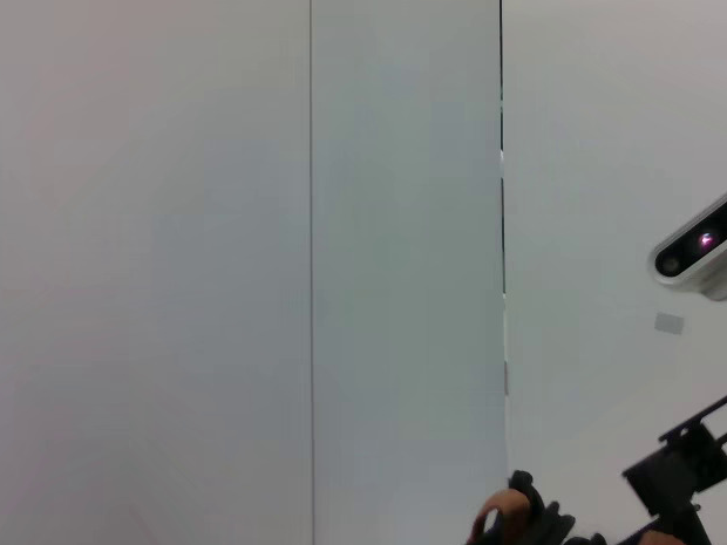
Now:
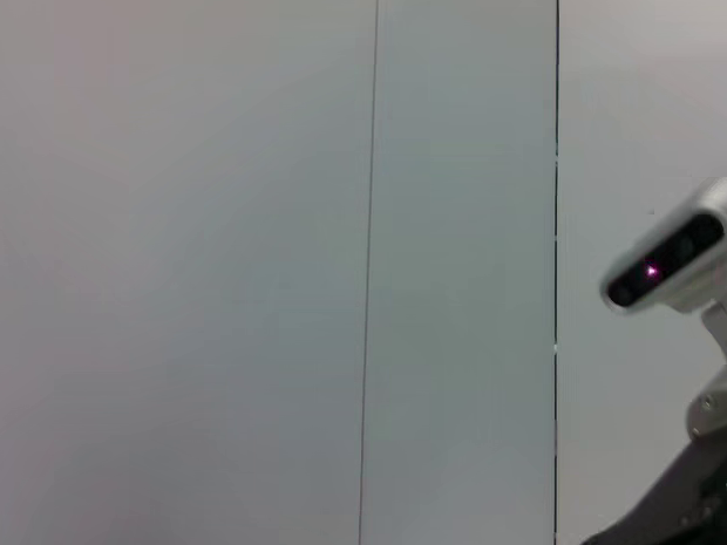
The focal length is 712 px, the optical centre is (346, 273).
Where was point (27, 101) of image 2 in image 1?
out of view
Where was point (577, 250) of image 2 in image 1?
[522, 193]
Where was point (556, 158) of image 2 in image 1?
[500, 102]
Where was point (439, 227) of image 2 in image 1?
[383, 173]
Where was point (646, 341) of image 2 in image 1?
[589, 279]
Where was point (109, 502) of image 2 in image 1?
[53, 448]
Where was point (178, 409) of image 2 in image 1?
[120, 356]
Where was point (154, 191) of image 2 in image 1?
[82, 137]
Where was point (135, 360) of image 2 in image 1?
[72, 309]
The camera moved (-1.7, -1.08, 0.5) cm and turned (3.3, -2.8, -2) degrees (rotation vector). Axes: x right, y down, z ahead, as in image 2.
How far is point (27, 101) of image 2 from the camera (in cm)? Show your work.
Match in image 1: out of view, so can't triangulate
Depth ~ 38.4 cm
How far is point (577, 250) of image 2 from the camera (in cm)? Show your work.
Match in image 1: (522, 193)
Lens distortion: small
Without the rotation = (522, 193) rotated by (-3.3, 2.8, 2) degrees = (561, 240)
Shift in x = 561 - 577 = -16 px
Pixels from centre = 561 - 346 = 215 px
Depth = (focal length * move right - pixels from centre * move ahead) / shift = (712 * (-1.7) - 215 * 0.5) / (-16) = (-1210.4 - 107.5) / (-16) = -1317.9 / (-16) = 82.4 cm
